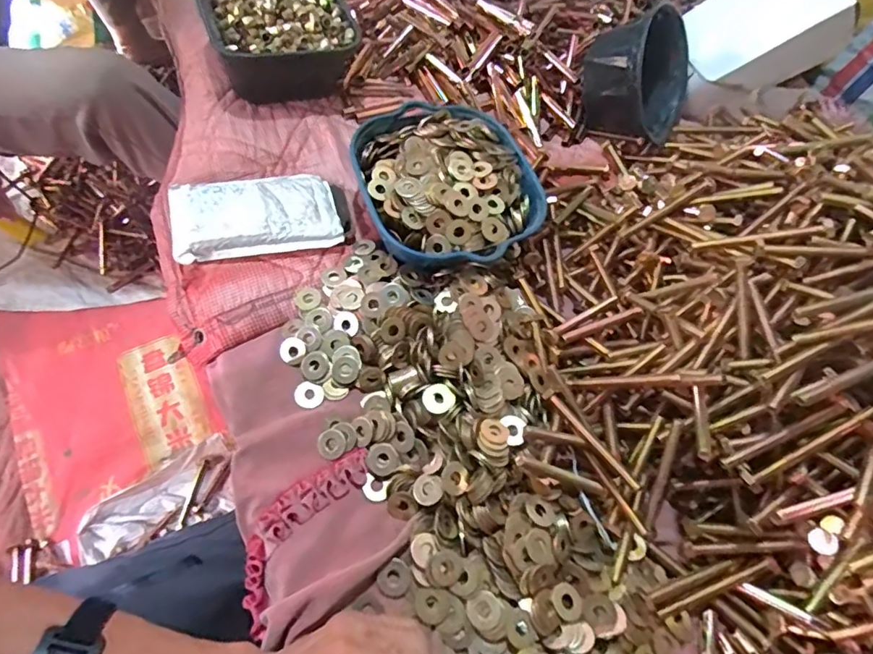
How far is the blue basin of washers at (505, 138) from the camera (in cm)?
55.8
